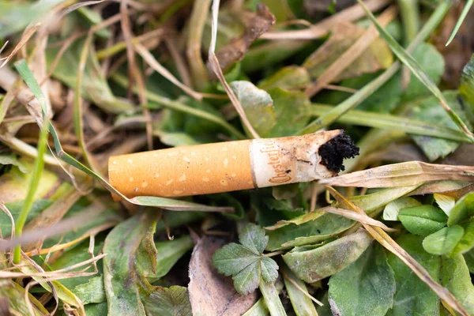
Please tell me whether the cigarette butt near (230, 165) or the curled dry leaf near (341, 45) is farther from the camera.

Given the cigarette butt near (230, 165) and the curled dry leaf near (341, 45), the farther one from the lens is the curled dry leaf.

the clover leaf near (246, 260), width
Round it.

The width of the clover leaf near (246, 260) is 1 cm.

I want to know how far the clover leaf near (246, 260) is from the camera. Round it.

Seen from the camera, the clover leaf near (246, 260) lies at a depth of 10 cm.

